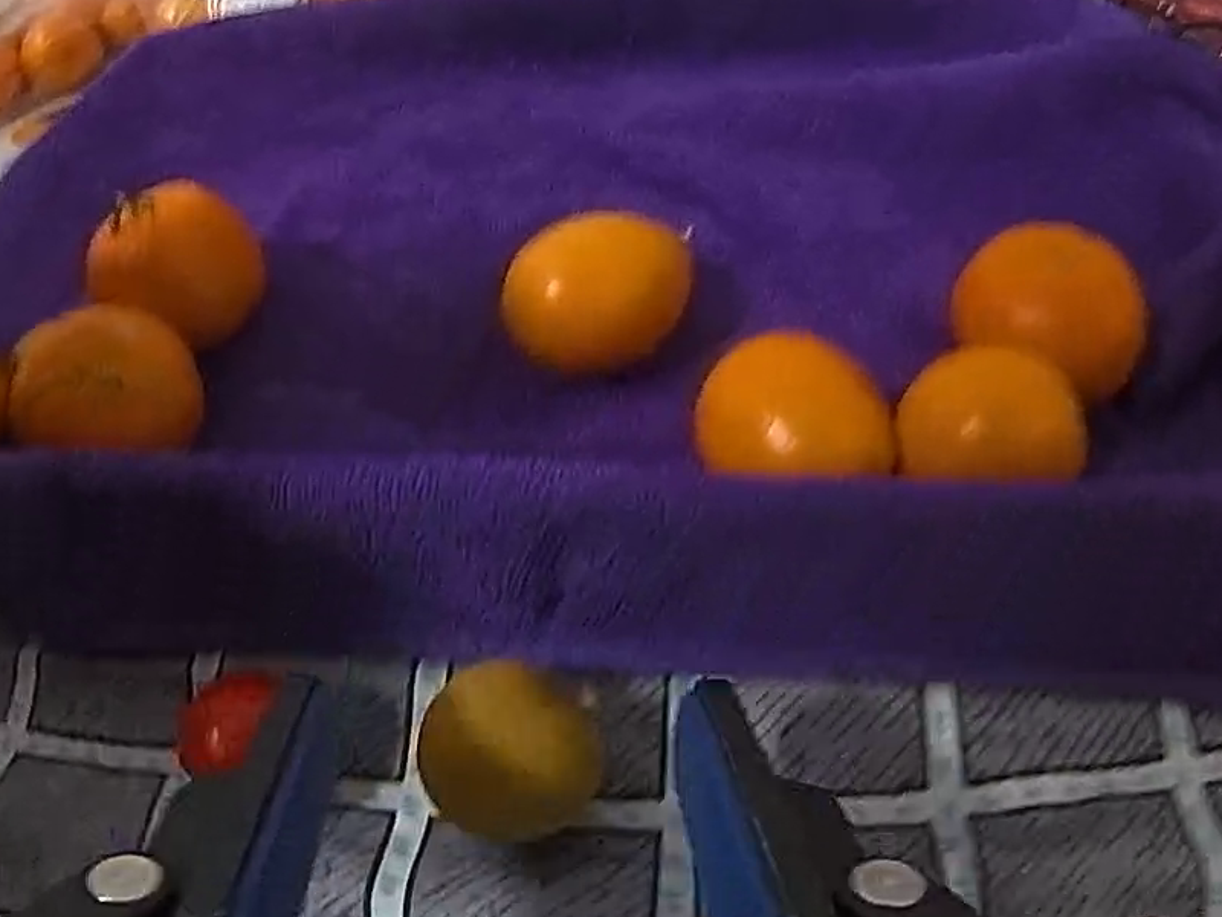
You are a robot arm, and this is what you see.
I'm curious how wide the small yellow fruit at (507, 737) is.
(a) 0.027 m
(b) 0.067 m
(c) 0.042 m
a
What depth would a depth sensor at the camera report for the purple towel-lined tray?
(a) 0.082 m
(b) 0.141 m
b
